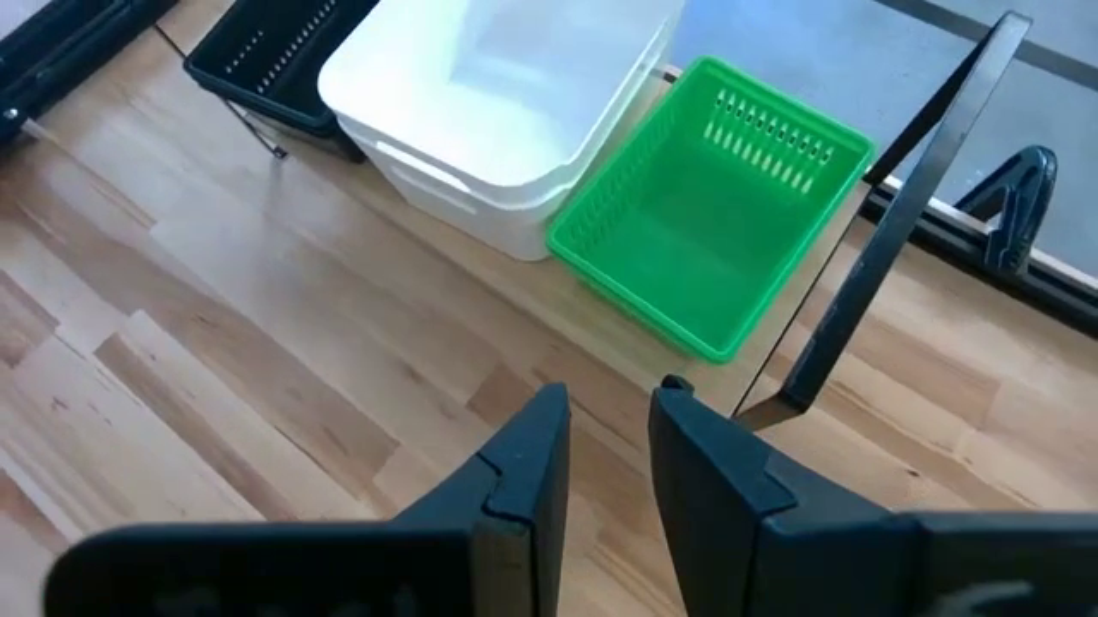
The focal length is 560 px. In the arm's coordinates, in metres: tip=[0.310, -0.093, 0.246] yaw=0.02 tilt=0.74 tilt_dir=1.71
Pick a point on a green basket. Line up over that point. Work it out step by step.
Green basket: pixel (688, 228)
Where the gripper would land: (620, 492)
Gap right in the picture ≈ 0.049 m
Gap up in the picture ≈ 0.157 m
Picture right, in the arm's axes = (cos(yaw), sin(yaw)) = (cos(0.02), sin(0.02)) = (1.000, 0.020)
Picture up, in the arm's axes = (-sin(yaw), cos(yaw)) = (-0.020, 1.000)
Move = gap right * picture right + gap up * picture up = 0.049 * (1.000, 0.020) + 0.157 * (-0.020, 1.000) = (0.046, 0.158) m
Target = tip + move = (0.310, -0.093) + (0.046, 0.158) = (0.356, 0.065) m
Length of the move = sqrt(0.046^2 + 0.158^2) = 0.165 m
Lined up before moving (within 0.02 m)? 0.165 >= 0.02, so no
